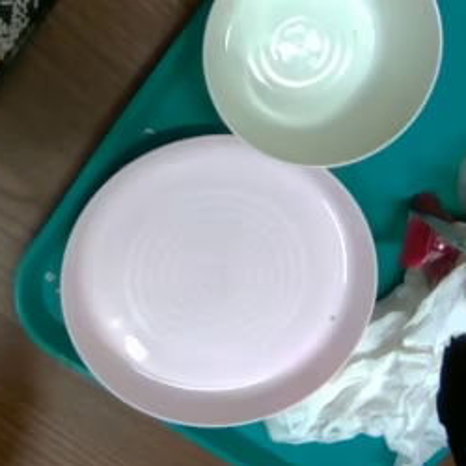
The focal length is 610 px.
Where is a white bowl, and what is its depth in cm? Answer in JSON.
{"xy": [319, 45], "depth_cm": 33.8}
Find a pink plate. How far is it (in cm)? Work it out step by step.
Position in the image: (219, 276)
Edge pixels: (72, 232), (359, 338)
Span in pixels = sqrt((359 - 72)^2 + (338 - 232)^2) = 306 px
Physical span ≈ 18.6 cm
Distance from the camera = focal length * physical span / span in pixels = 610 * 18.6 / 306 = 37.1 cm
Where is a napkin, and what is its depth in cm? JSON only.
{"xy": [377, 375], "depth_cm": 36.8}
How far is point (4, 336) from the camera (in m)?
0.383
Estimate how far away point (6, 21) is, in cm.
33.6
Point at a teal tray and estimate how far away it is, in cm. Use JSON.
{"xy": [56, 250], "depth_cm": 36.3}
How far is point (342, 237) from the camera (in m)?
0.365
